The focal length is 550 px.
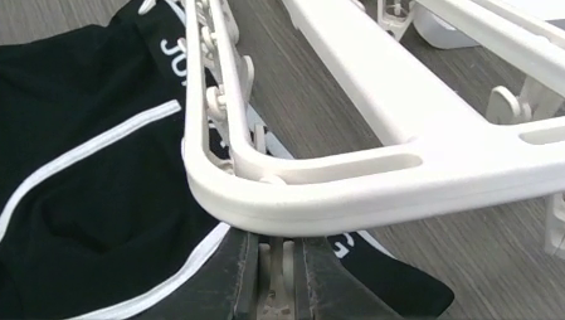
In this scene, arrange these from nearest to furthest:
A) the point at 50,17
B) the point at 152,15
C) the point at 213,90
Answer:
1. the point at 213,90
2. the point at 152,15
3. the point at 50,17

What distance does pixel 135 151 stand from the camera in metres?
0.34

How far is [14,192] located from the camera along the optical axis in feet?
1.11

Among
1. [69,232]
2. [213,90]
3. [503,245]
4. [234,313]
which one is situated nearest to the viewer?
[234,313]

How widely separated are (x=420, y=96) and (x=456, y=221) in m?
0.17

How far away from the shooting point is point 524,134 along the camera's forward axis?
0.439 feet

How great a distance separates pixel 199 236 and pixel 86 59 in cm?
16.4

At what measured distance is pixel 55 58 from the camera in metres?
0.39

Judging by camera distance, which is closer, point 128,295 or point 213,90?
point 213,90

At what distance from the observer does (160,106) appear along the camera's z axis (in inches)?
14.06

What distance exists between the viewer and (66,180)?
1.105ft

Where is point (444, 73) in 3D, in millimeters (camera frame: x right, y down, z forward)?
(106, -56, 353)

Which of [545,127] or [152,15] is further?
[152,15]

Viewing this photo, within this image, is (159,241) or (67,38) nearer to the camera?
(159,241)

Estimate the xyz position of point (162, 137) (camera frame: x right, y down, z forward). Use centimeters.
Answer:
(-7.6, -1.4, 34.6)

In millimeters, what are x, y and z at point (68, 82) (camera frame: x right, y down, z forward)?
(-148, -54, 378)

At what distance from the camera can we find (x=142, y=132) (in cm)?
34.9

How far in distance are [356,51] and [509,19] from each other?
5.4 centimetres

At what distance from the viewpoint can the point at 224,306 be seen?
87mm

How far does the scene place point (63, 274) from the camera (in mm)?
305

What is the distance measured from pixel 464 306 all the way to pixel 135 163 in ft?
0.68

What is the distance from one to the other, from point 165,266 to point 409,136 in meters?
0.20
